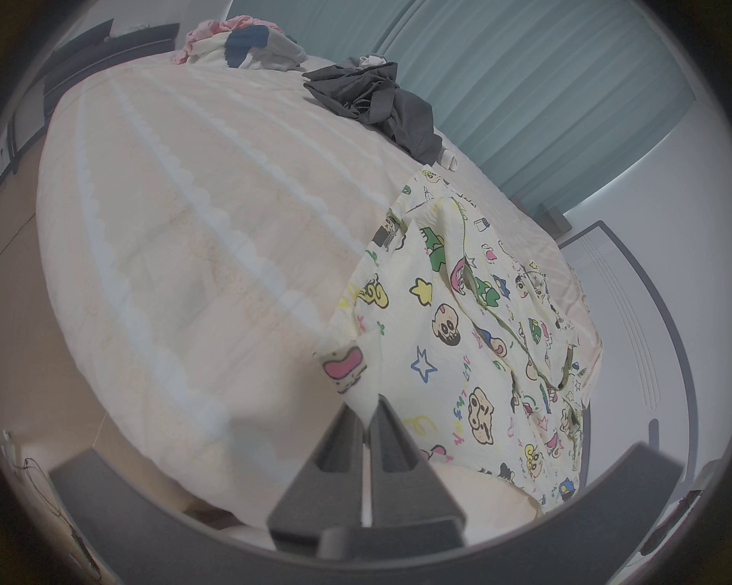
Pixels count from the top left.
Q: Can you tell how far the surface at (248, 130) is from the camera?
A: Roughly 16.3 cm from the viewpoint.
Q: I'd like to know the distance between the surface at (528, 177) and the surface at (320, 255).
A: Close to 171.7 cm.
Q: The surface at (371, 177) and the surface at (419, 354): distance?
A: About 21.4 cm.
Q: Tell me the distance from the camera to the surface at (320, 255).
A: Its depth is about 14.0 cm.
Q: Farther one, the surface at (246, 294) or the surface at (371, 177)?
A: The surface at (371, 177) is the farther one.
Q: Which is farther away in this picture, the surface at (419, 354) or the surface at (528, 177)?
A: the surface at (528, 177)
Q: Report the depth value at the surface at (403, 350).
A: Roughly 11.1 cm.
